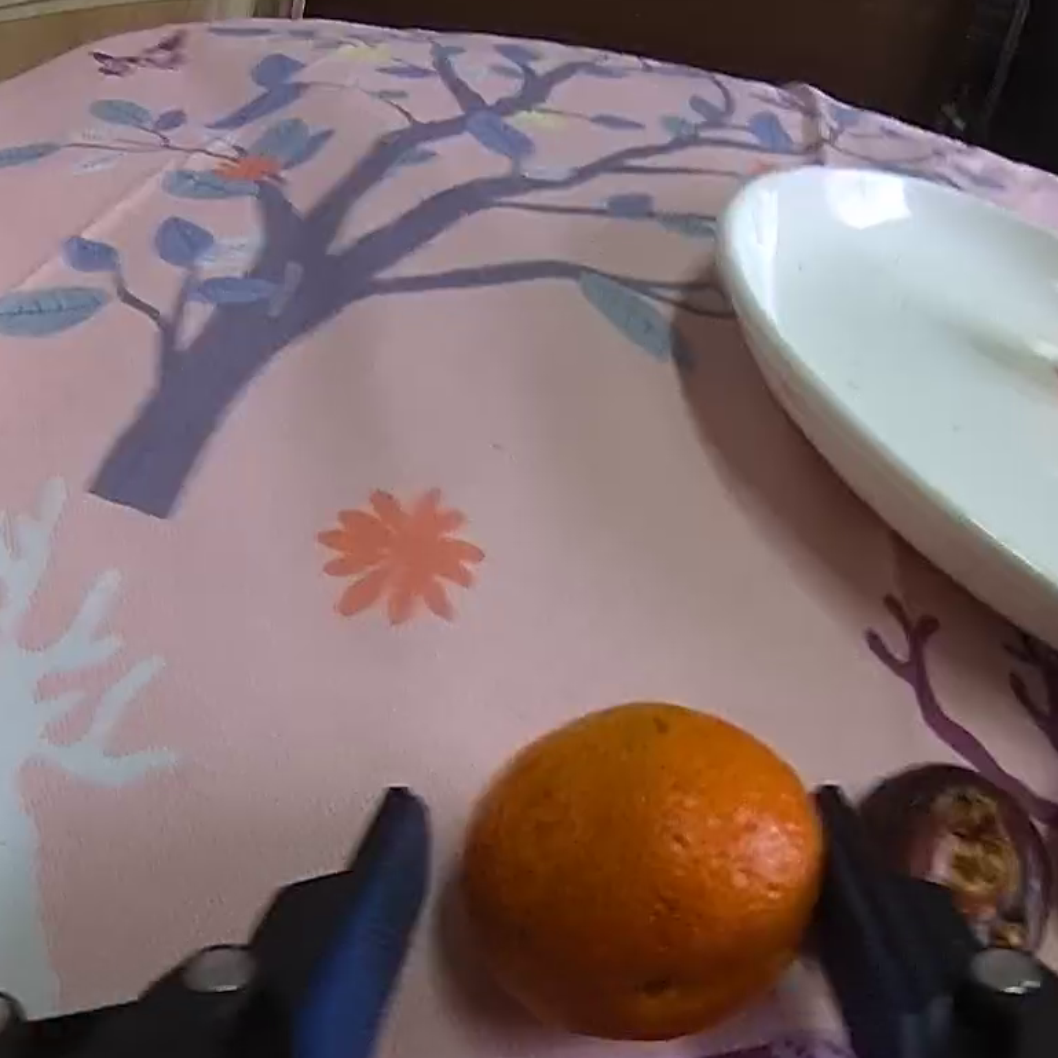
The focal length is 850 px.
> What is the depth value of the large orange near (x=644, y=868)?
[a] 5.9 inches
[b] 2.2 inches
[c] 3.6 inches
c
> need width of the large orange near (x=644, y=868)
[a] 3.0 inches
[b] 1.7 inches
b
